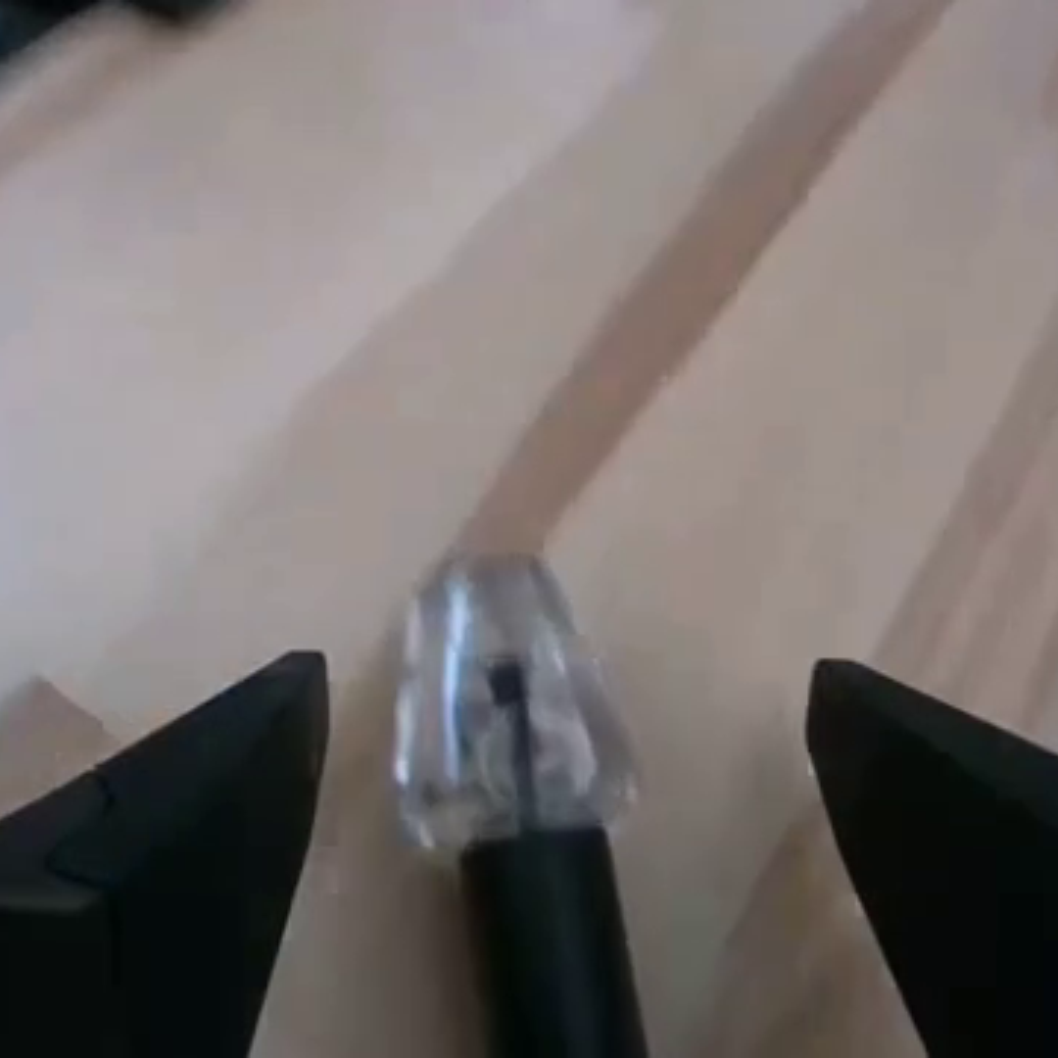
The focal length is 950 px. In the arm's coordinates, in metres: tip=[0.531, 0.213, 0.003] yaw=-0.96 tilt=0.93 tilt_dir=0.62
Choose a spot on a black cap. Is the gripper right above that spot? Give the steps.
Black cap: pixel (551, 936)
Going straight down, the gripper lands at: (569, 715)
Offset right in the picture ≈ -0.003 m
Offset up in the picture ≈ -0.026 m
Picture right, in the arm's axes = (cos(yaw), sin(yaw)) = (cos(-0.96), sin(-0.96)) = (0.574, -0.819)
Picture up, in the arm's axes = (-sin(yaw), cos(yaw)) = (0.819, 0.574)
Move = offset right × picture right + offset up × picture up = -0.003 × (0.574, -0.819) + (-0.026) × (0.819, 0.574) = (-0.023, -0.012) m
Goal = tip + move = (0.531, 0.213) + (-0.023, -0.012) = (0.508, 0.201) m
Distance to move = √((-0.023)² + (-0.012)²) = 0.026 m
Lined up (within 0.02 m)? 0.026 ≥ 0.02, so no
